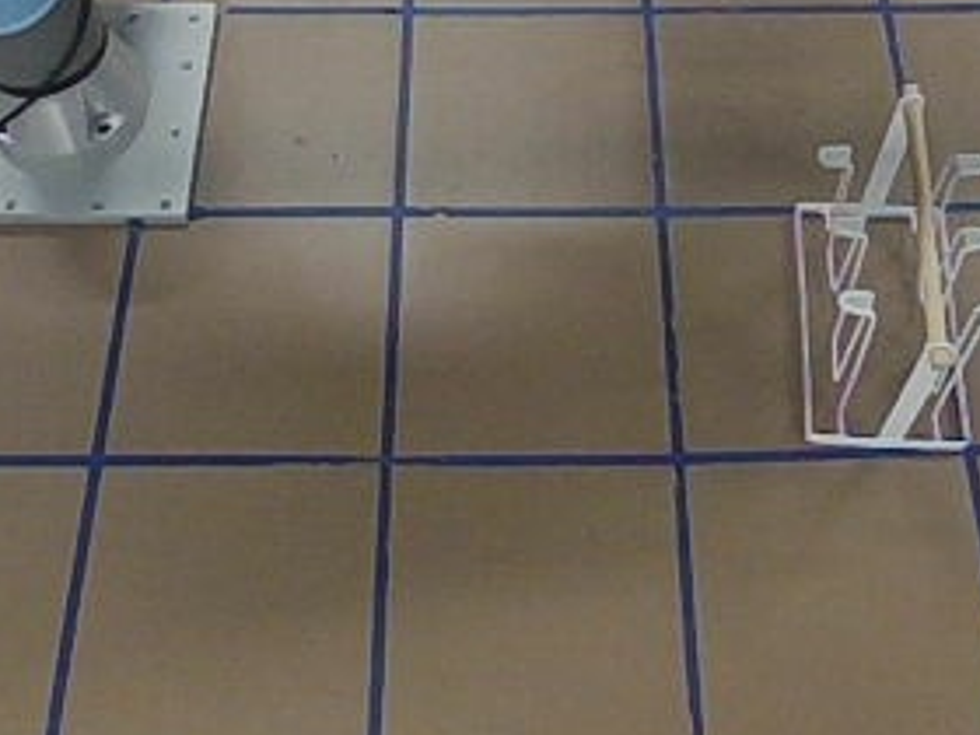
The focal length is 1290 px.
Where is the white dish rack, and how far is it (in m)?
(894, 341), 1.107 m
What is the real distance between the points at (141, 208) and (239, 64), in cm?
18.3
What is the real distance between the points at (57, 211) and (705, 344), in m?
0.597
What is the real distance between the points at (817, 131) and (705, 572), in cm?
44.5
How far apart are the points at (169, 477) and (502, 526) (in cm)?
27.5
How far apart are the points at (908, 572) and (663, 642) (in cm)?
20.1
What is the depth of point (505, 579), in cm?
101.3
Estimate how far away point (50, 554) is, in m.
1.026
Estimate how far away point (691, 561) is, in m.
1.018
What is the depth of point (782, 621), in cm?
99.5
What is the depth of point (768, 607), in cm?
99.9
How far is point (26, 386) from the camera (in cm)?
109.4
